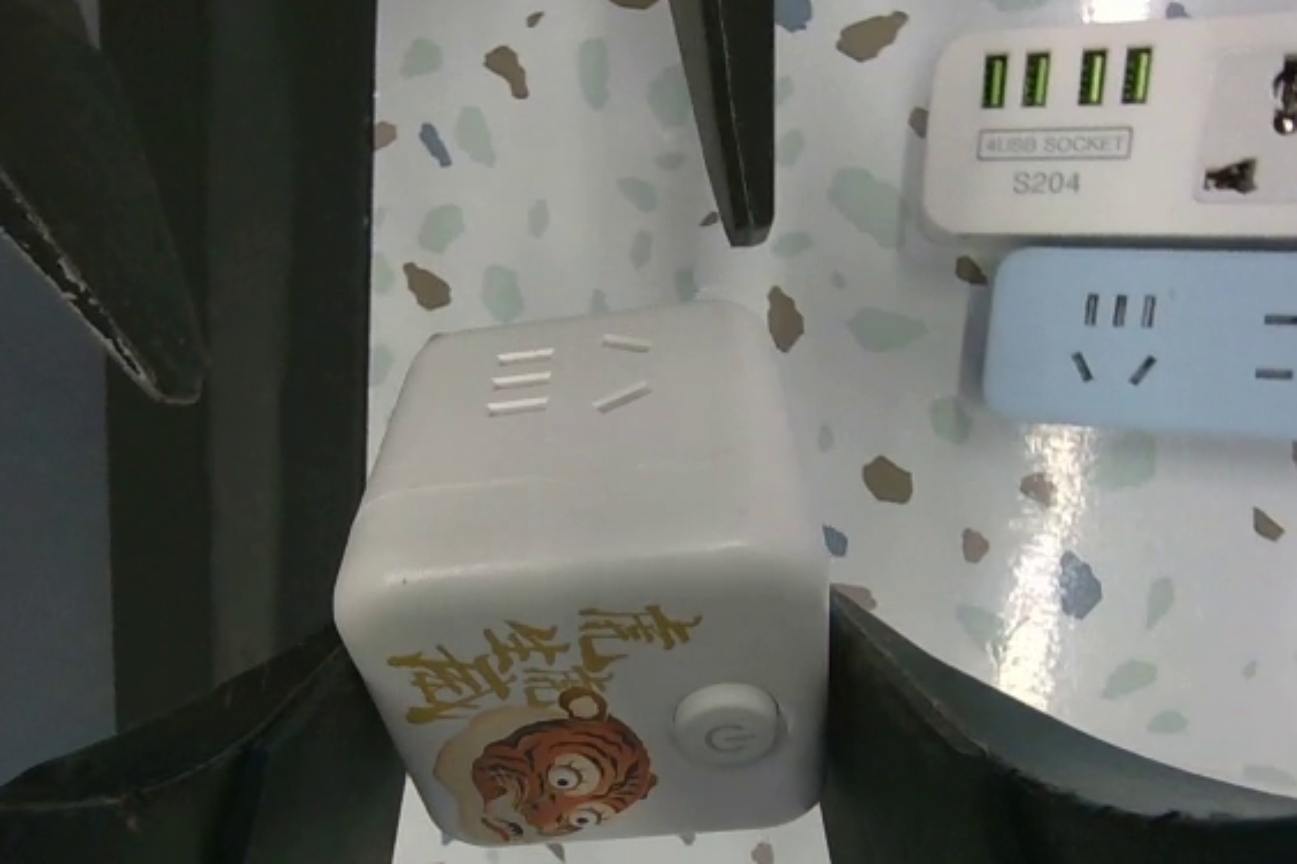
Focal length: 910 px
If this photo were flipped upside down, would the white power strip at <1118, 125> appear below the round power button at <729, 726>? Return JSON.
Answer:
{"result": "yes"}
A vertical line sweeps across the photo from left to right. Which does it reach last, the cartoon sticker at <533, 701> or the round power button at <729, 726>? Return JSON.
Answer:
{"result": "the round power button"}
With scissors working down from the picture's top, which of the round power button at <729, 726> or the blue power strip at <1155, 346> do they reach first? Return JSON.
Answer:
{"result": "the blue power strip"}
Which is horizontally closer to the image's left edge, the white power strip at <1118, 125> or the cartoon sticker at <533, 701>? Return JSON.
Answer:
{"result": "the cartoon sticker"}
Rejecting the object shown lower in the frame, which of the white power strip at <1118, 125> or the cartoon sticker at <533, 701> would be chosen? Return JSON.
Answer:
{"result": "the white power strip"}
Would the white power strip at <1118, 125> be on the right or left hand side of a person looking over the camera's shoulder? Return JSON.
Answer:
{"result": "right"}
